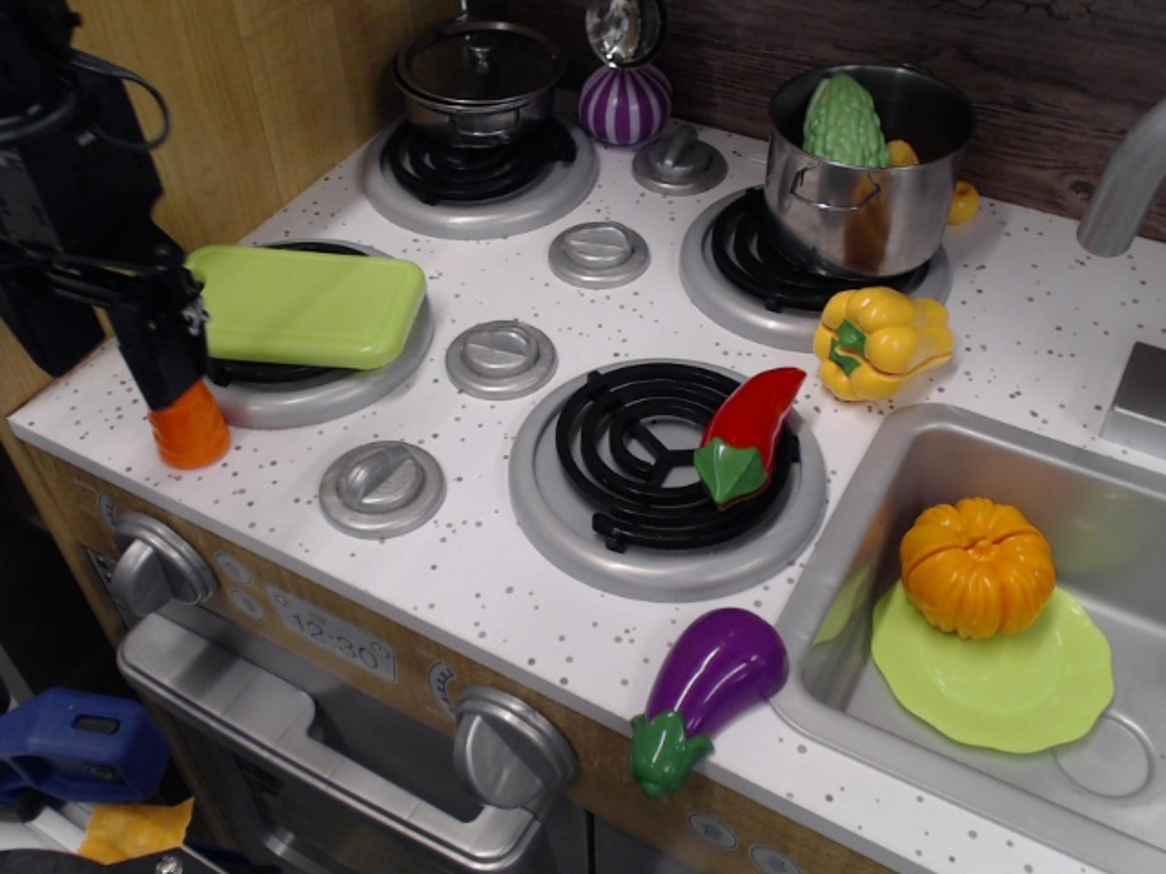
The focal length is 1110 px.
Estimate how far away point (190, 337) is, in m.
0.393
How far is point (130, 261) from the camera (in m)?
0.350
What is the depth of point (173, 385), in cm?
39.2
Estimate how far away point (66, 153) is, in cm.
34.5
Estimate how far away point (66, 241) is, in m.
0.354
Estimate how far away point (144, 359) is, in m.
0.371
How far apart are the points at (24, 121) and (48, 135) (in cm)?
1.2
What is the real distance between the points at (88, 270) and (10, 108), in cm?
6.5
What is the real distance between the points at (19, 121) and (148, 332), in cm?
7.3
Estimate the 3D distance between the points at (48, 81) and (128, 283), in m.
0.068
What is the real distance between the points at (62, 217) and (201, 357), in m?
0.069
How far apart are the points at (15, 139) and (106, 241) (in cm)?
4.3
